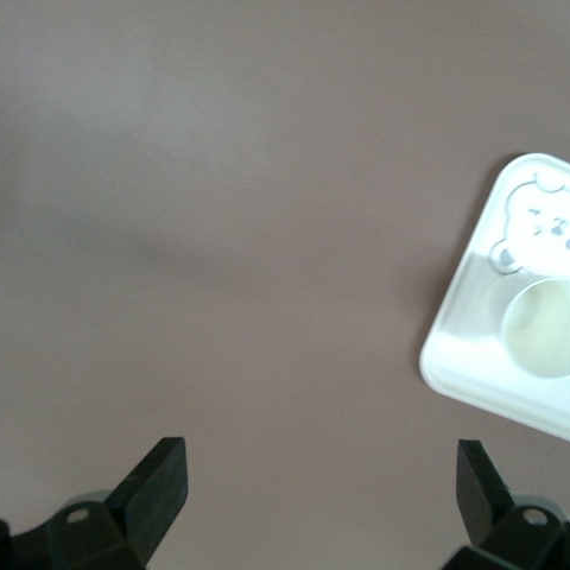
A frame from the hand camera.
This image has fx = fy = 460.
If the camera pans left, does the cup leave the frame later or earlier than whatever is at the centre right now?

Earlier

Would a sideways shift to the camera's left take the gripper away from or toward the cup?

Away from

